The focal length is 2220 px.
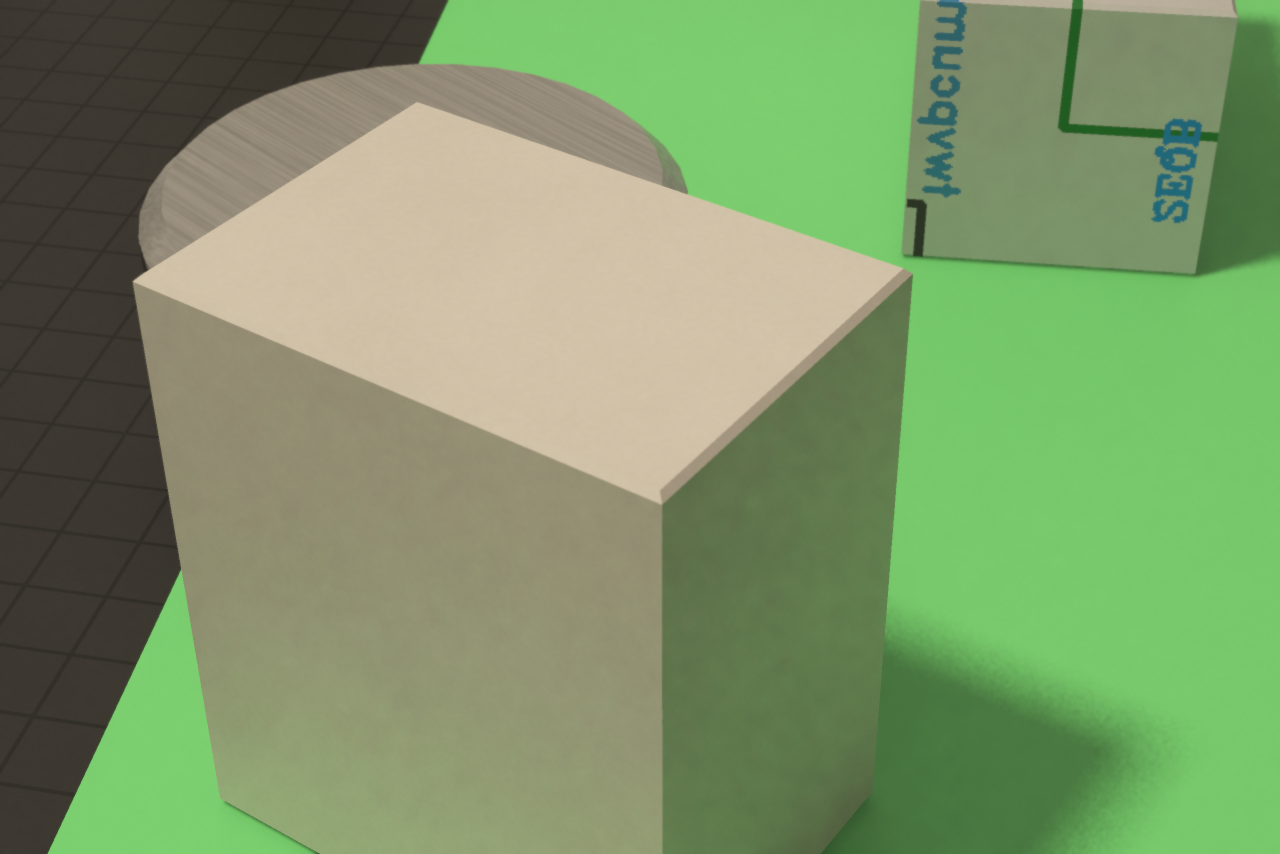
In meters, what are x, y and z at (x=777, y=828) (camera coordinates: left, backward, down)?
(-0.016, -0.261, 0.047)

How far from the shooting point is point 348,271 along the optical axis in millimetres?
238

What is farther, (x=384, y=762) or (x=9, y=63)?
(x=9, y=63)

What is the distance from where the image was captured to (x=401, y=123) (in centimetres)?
26.5

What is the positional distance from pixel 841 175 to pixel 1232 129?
0.08 m

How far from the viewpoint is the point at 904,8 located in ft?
1.54

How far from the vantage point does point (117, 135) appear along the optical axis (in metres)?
0.43

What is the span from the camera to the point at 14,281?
391mm

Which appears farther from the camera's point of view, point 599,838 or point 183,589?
point 183,589

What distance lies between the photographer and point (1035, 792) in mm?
286

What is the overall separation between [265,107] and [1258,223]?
0.578 ft

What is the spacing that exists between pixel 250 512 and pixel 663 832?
58 millimetres

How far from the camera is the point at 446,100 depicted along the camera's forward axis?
1.194ft

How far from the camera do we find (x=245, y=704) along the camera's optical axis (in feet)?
0.89

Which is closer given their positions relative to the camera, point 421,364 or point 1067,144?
point 421,364

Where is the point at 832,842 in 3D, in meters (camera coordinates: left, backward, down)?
(-0.024, -0.280, 0.052)

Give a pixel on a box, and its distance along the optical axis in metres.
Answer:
[529, 504], 0.218 metres

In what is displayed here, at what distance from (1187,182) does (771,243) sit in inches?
6.05
